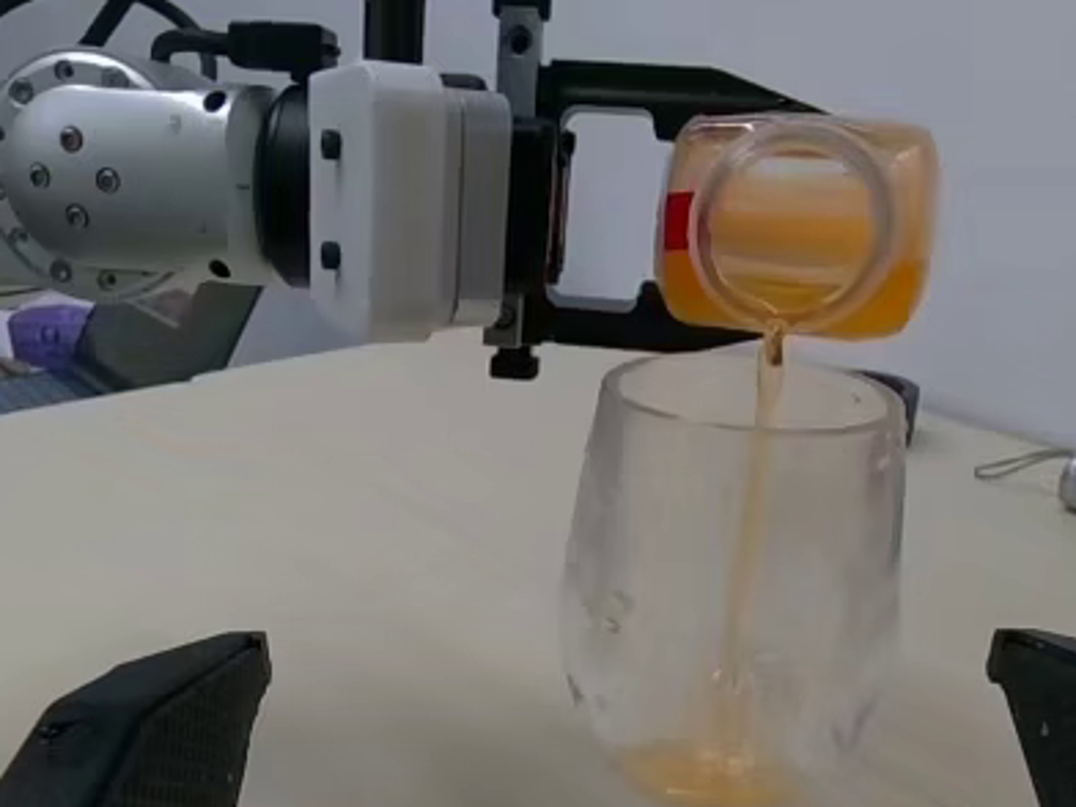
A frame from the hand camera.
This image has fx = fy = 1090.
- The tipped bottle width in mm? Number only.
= 51
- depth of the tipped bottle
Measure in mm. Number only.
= 200
